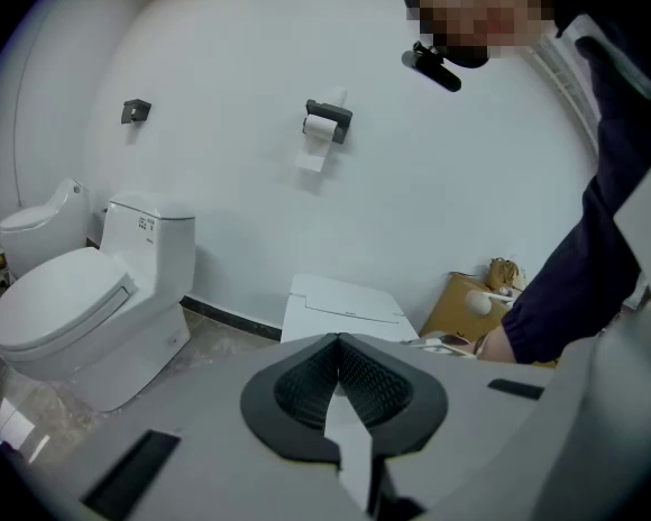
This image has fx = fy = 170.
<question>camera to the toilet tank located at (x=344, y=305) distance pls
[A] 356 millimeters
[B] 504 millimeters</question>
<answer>B</answer>
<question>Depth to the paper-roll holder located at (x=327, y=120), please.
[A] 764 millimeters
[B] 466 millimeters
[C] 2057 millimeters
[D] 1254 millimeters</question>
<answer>B</answer>
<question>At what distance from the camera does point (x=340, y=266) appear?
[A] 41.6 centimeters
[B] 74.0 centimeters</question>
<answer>B</answer>
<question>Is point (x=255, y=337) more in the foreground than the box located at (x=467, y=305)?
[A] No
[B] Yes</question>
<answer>A</answer>
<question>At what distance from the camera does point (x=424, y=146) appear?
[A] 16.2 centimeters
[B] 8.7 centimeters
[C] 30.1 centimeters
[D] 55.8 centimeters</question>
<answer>D</answer>
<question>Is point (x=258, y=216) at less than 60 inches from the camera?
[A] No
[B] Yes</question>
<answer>B</answer>
